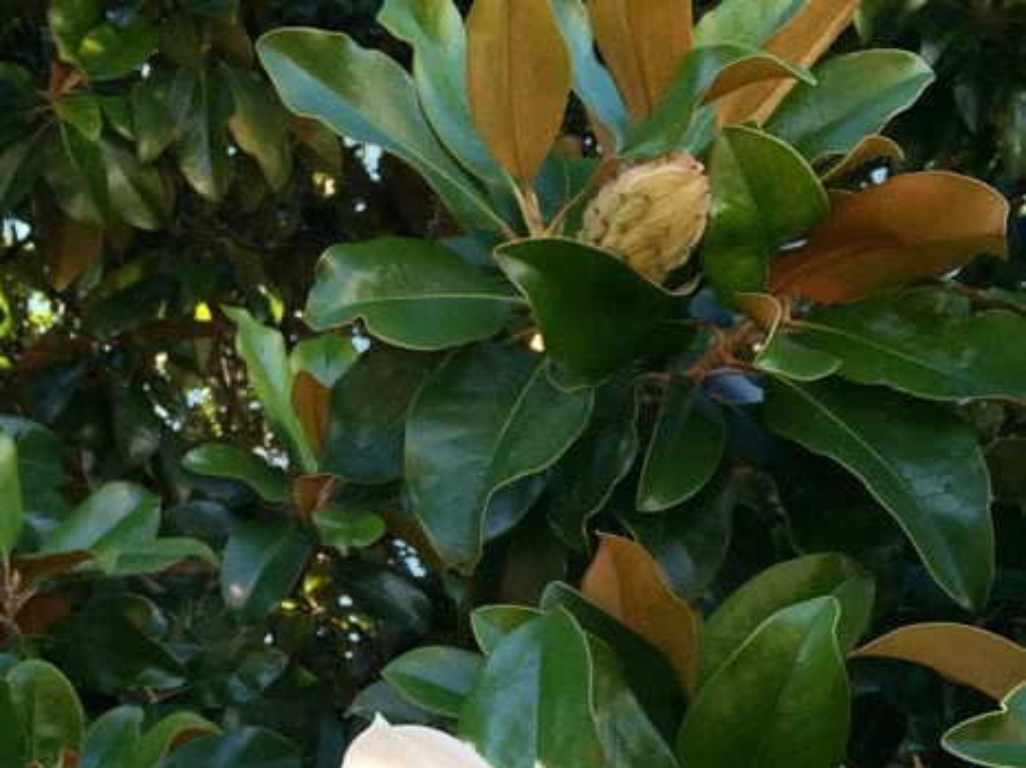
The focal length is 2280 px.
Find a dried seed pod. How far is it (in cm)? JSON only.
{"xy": [650, 214], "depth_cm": 111.2}
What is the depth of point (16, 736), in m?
1.14
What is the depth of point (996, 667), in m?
0.98
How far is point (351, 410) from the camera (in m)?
1.24
